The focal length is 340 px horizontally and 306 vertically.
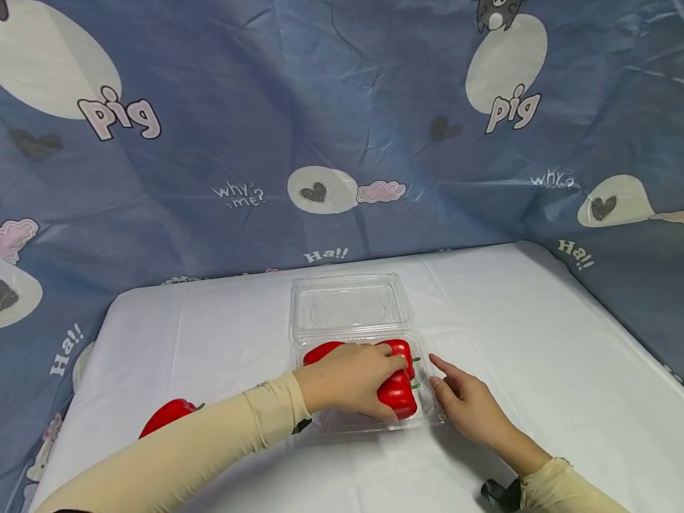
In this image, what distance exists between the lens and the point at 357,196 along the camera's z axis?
60.2 centimetres

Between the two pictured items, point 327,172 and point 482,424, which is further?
point 327,172

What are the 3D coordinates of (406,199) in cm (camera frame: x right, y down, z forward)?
(11.9, -11.8, 63.4)

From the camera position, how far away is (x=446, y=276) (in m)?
0.766

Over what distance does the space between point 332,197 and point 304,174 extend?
0.068 m

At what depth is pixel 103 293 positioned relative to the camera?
2.205 feet

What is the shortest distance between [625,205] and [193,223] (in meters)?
0.752

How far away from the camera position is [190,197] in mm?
586

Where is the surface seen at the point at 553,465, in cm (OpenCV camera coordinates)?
(23.6, 25.9, 38.3)

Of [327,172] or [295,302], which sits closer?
[327,172]

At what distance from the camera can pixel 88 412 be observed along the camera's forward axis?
529 mm

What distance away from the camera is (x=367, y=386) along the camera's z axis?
1.297ft

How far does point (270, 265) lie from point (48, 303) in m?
0.383

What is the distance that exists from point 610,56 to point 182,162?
2.189ft

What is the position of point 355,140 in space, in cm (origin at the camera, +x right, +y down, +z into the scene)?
(2.0, -19.5, 51.2)

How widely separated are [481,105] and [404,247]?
355mm

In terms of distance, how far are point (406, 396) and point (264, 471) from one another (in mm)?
233

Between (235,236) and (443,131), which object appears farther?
(235,236)

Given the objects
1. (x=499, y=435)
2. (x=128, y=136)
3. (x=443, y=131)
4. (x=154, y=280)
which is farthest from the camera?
(x=154, y=280)

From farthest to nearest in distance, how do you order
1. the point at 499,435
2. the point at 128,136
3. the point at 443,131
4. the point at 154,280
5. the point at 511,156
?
the point at 154,280
the point at 511,156
the point at 443,131
the point at 128,136
the point at 499,435

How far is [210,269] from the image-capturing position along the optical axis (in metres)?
0.746

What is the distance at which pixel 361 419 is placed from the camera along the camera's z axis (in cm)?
53.2

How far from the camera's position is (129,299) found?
27.58 inches
